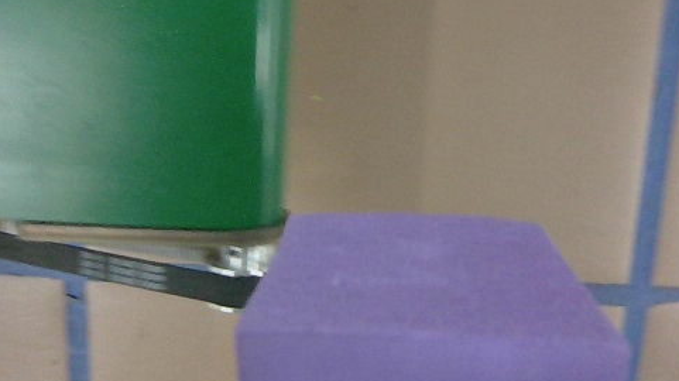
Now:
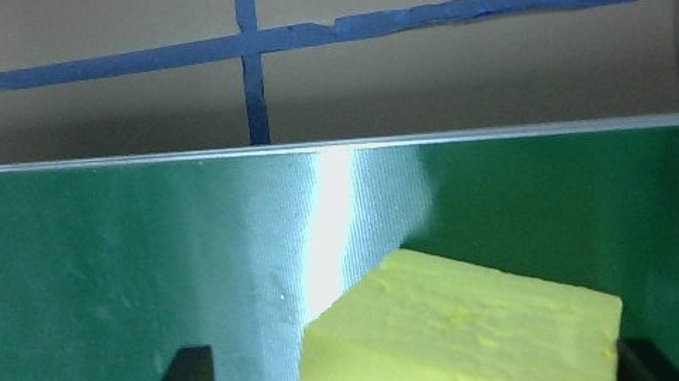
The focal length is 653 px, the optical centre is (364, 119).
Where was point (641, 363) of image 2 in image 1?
on the gripper
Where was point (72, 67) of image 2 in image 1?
out of view
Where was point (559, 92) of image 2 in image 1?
out of view
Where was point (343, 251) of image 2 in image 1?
out of view
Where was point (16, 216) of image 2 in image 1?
out of view
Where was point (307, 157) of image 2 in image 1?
out of view
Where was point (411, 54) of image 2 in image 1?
out of view
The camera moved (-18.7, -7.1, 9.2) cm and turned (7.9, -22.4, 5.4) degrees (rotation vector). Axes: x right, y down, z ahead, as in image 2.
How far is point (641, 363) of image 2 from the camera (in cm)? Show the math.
Same point in image 1: it moves with the camera, so can't triangulate
Estimated depth ≈ 13.2 cm
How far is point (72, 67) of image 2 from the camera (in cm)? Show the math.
Same point in image 1: out of view, so can't triangulate
Estimated depth ≈ 31.9 cm
